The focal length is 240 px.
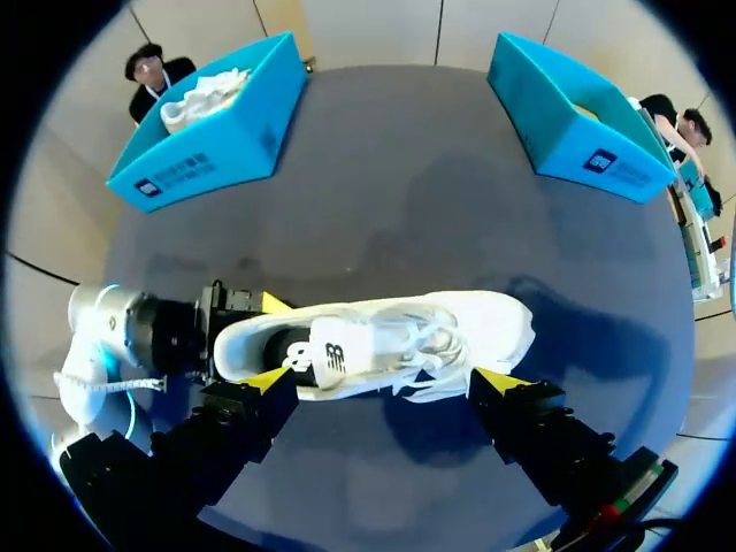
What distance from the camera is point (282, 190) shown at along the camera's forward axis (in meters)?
0.305

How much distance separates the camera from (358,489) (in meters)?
0.216

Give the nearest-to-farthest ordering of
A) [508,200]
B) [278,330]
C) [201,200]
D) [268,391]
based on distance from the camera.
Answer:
[268,391], [278,330], [508,200], [201,200]

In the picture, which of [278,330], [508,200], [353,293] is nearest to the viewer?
[278,330]

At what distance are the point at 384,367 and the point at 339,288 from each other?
0.127 metres

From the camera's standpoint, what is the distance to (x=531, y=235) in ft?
0.913

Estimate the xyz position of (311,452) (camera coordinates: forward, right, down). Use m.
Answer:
(0.229, -0.087, 0.203)

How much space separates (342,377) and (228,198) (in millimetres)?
330

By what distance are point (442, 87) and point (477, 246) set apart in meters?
0.347

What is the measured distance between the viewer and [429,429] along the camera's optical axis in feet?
0.765

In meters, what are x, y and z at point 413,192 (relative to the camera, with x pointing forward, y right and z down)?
(0.296, 0.038, -0.116)

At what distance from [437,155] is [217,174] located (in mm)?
335

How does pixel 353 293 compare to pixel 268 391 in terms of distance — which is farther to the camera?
pixel 353 293

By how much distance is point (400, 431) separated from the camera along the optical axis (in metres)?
0.234

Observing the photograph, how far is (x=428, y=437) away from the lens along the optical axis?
231 mm

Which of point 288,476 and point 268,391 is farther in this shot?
point 288,476

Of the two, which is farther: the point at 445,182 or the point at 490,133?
the point at 490,133

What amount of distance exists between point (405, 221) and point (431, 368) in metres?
0.181

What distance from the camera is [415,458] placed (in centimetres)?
22.5

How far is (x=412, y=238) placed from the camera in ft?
0.925

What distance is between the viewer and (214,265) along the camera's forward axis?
0.285 meters

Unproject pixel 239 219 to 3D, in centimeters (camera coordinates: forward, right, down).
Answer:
(29.9, -20.9, -9.3)

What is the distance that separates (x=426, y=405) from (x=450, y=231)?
0.670 feet
